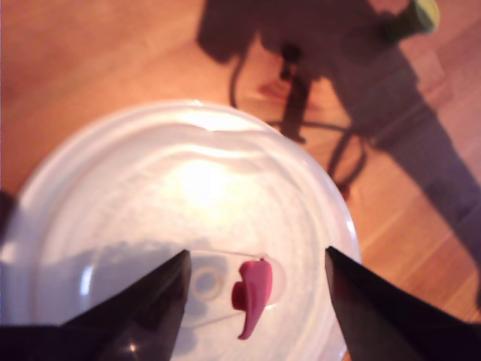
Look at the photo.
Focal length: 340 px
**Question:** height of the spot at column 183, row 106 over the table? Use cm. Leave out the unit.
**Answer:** 1.6

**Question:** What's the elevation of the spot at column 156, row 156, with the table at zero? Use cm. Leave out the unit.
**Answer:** 1.6

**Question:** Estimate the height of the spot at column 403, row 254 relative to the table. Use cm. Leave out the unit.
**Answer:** 0.0

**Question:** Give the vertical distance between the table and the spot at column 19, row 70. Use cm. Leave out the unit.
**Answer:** 0.0

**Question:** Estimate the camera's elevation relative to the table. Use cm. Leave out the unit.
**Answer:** 21.6

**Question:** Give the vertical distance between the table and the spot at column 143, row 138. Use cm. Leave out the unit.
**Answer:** 1.8

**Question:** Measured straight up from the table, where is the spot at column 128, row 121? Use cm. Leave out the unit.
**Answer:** 1.7

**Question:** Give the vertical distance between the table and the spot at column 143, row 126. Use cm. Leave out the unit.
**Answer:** 1.7

